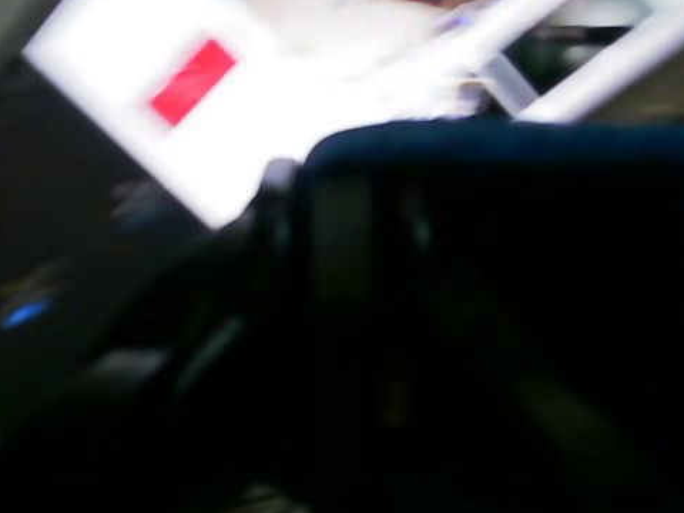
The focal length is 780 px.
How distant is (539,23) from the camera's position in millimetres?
538

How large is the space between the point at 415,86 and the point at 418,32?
39 mm

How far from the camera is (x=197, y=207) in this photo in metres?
0.639

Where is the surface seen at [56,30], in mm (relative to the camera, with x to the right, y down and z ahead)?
(-217, -171, 582)

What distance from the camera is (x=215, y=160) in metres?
0.619

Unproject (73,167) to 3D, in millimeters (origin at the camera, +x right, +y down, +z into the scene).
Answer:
(-222, -73, 634)

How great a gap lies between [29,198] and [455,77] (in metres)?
0.366

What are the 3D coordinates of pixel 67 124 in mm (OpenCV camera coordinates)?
(-220, -106, 617)

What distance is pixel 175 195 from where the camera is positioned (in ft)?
2.089

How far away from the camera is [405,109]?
583 mm

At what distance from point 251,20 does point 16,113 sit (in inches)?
8.24

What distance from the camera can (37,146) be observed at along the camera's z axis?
0.627 m

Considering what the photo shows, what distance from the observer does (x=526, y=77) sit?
0.560 metres

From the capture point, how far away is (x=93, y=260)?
0.671 meters

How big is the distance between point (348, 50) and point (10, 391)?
469mm

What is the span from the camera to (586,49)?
0.542 metres
